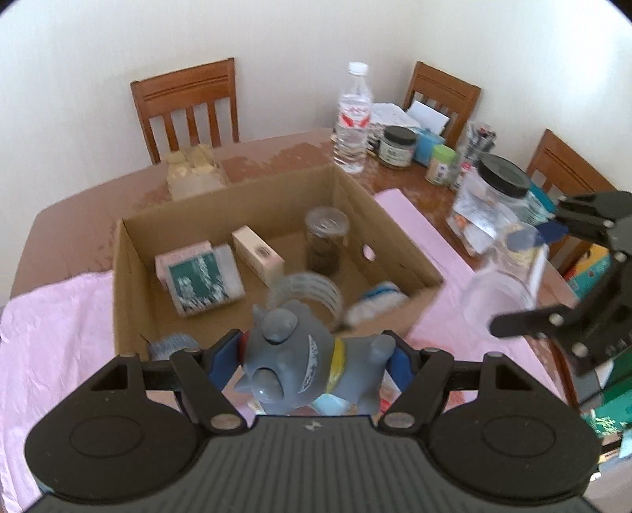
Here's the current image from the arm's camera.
Prompt: depth from camera for the surface at column 469, row 54
Tell me briefly.
Response: 85.1cm or so.

Prompt: How far does the surface at column 458, row 60 lie from the point of view of this shot? Tell me briefly.
Response: Depth: 91.5cm.

Prompt: What's the z-distance of the surface at column 441, row 304 from the camera? Tell me briefly.
Response: 35.9cm or so.

Prompt: How far off is the surface at column 395, row 418 from whoever took this picture? Tell me briefly.
Response: Depth: 6.0cm.

